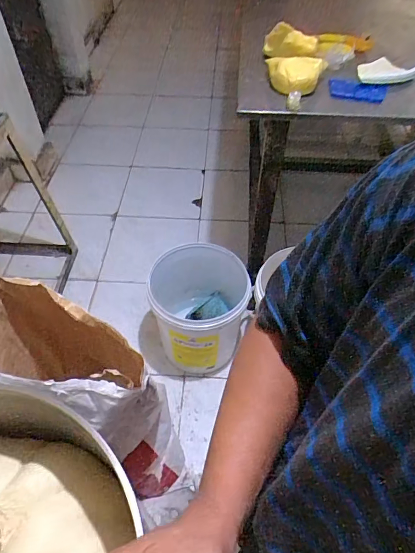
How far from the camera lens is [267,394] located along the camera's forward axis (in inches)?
13.15

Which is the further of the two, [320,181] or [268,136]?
[320,181]

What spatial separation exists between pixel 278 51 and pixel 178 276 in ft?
2.491

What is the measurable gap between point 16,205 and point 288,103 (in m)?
1.725

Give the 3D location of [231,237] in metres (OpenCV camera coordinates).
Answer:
(0.127, -0.200, 2.042)

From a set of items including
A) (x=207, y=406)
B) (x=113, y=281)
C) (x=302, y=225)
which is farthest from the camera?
(x=113, y=281)

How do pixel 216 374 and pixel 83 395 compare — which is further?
pixel 216 374

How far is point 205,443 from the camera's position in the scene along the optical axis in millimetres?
1297

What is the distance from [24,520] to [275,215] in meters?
0.950

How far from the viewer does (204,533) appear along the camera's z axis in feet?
0.865

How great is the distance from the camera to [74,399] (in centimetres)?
64.4

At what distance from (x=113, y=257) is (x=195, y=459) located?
1019 millimetres

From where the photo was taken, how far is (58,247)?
1853 millimetres

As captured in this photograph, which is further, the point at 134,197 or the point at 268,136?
the point at 134,197

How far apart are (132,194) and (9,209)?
0.675 meters

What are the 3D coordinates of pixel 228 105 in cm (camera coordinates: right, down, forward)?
(14.4, -116.3, 268.1)

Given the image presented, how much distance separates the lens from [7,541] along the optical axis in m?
0.519

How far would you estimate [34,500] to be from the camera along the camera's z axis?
55.1 cm

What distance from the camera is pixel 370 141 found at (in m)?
0.949

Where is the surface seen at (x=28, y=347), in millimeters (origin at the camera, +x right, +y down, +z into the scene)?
(-418, 166, 920)

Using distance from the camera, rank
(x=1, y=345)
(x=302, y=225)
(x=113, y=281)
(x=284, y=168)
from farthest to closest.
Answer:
(x=113, y=281)
(x=302, y=225)
(x=284, y=168)
(x=1, y=345)

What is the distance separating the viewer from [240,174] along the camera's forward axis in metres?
2.135

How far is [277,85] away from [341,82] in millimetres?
146
